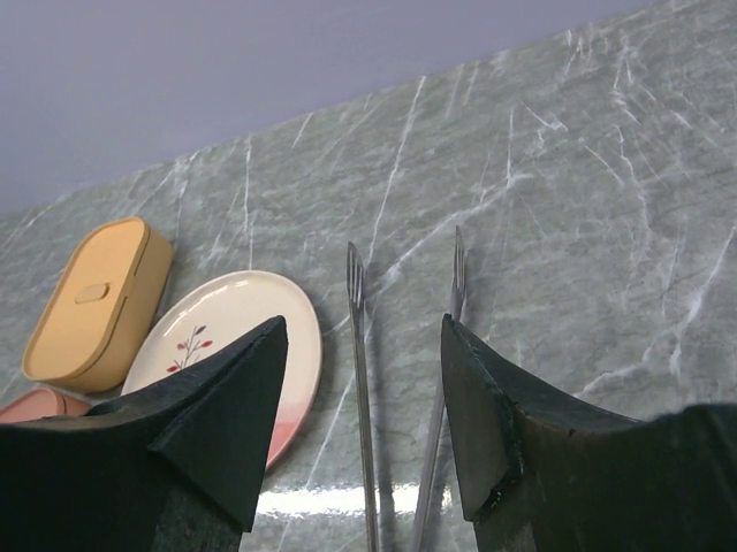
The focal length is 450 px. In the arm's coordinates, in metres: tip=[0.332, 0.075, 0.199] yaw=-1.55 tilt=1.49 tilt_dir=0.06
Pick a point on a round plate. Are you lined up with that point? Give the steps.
Round plate: pixel (226, 307)
Going straight down, the gripper lands at: (481, 456)
Error right in the picture ≈ -0.228 m
Error up in the picture ≈ 0.152 m
Picture right, in the arm's axes = (cos(yaw), sin(yaw)) = (cos(-1.55), sin(-1.55)) = (0.021, -1.000)
Picture up, in the arm's axes = (-sin(yaw), cos(yaw)) = (1.000, 0.021)
Move = error right × picture right + error up × picture up = -0.228 × (0.021, -1.000) + 0.152 × (1.000, 0.021) = (0.147, 0.231) m
Goal = tip + move = (0.332, 0.075) + (0.147, 0.231) = (0.479, 0.306) m
Length of the move = √(0.147² + 0.231²) = 0.274 m
Lined up (within 0.02 m)? 0.274 ≥ 0.02, so no
